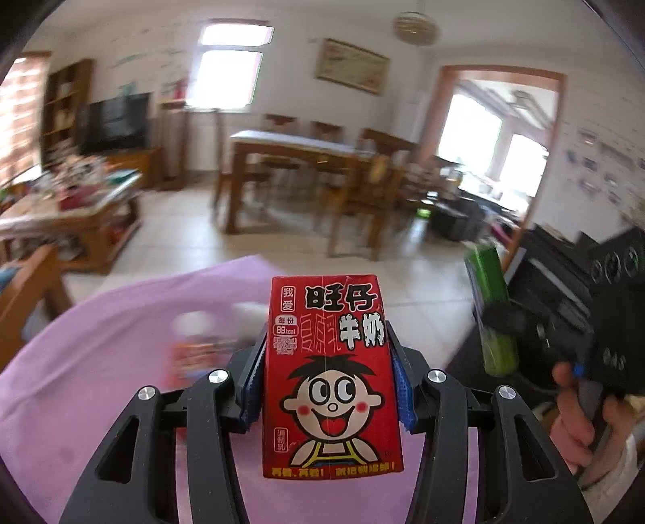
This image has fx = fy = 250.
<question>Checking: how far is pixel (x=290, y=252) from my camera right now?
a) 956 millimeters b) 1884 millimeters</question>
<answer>b</answer>
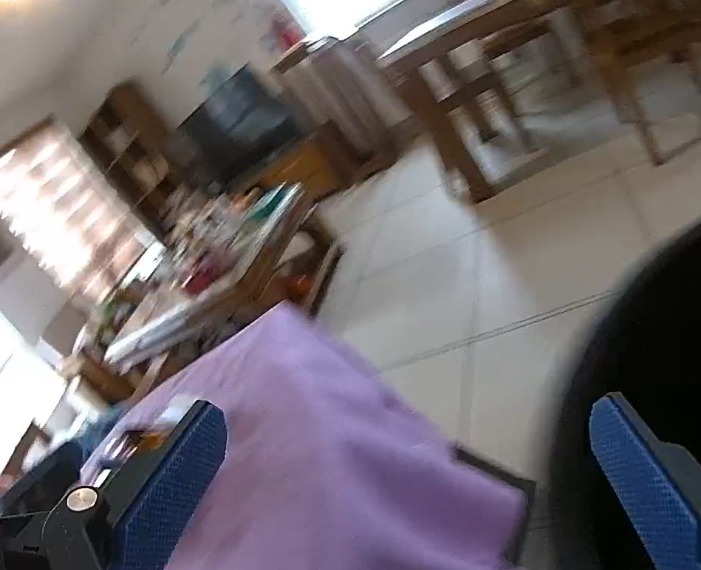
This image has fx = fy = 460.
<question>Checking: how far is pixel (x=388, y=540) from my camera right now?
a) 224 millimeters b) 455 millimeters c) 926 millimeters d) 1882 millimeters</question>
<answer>a</answer>
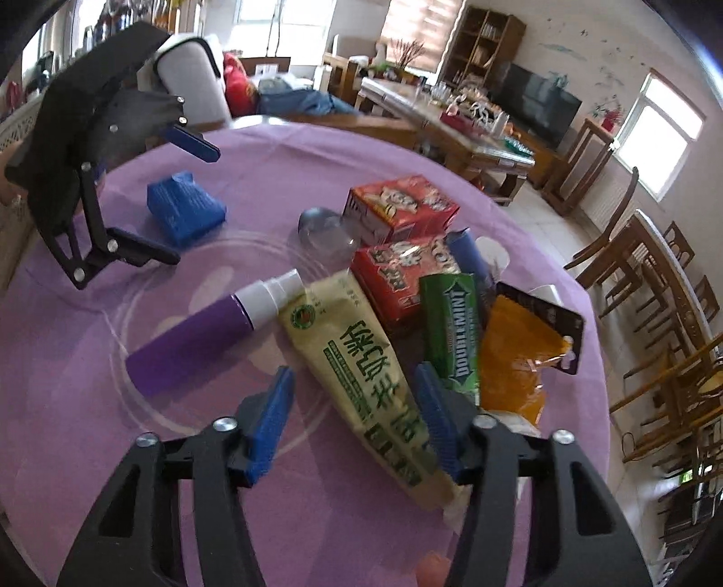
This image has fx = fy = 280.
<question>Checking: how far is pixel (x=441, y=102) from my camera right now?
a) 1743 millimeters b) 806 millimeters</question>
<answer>a</answer>
